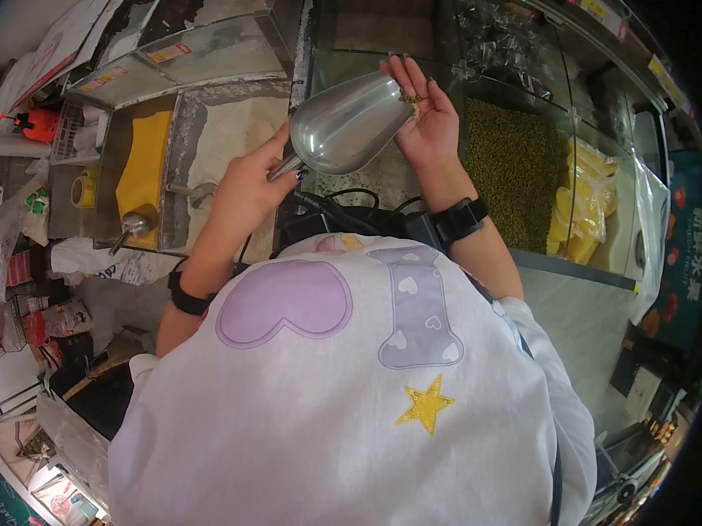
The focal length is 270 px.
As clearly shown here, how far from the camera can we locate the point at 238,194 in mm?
232

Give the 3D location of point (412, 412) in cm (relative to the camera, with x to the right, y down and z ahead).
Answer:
(3.6, 8.1, 12.9)

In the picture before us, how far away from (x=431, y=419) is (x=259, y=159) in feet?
0.834

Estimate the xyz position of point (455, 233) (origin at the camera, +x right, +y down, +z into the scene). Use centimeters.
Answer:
(11.6, -3.2, 28.3)

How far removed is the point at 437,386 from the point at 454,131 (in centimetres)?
26.5

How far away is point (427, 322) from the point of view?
5.96 inches

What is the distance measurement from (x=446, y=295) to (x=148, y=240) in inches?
29.02

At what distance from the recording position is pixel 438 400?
133 mm

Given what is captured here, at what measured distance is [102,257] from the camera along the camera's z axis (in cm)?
96.3

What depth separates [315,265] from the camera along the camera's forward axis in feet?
0.561

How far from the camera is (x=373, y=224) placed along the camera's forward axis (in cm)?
31.3

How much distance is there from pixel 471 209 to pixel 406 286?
16.1 cm

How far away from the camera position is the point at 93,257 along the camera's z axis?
94.4 cm

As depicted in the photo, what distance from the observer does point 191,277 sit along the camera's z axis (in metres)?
0.239

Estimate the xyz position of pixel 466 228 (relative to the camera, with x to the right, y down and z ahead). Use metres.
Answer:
(0.127, -0.037, 0.274)

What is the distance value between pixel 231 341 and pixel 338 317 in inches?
2.47

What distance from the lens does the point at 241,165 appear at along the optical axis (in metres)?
0.232

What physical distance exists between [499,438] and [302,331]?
13.3 centimetres
